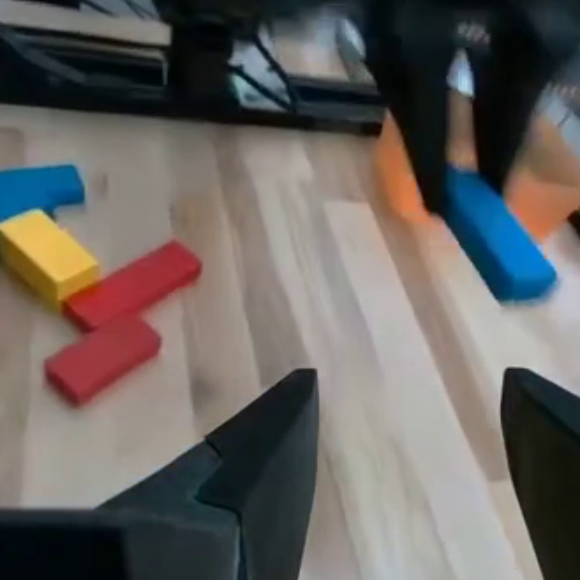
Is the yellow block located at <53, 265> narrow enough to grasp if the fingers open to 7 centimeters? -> Yes
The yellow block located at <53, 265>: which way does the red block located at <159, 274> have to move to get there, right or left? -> Left
